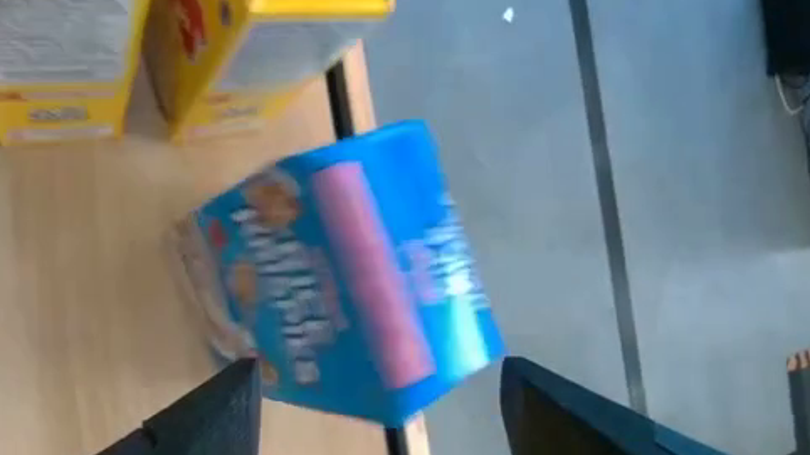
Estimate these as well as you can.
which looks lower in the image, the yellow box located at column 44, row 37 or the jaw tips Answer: The jaw tips.
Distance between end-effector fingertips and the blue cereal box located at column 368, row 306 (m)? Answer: 0.02 m.
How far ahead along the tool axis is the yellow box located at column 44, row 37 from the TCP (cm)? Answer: 4 cm.
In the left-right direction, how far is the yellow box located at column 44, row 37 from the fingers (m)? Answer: 0.08 m left.
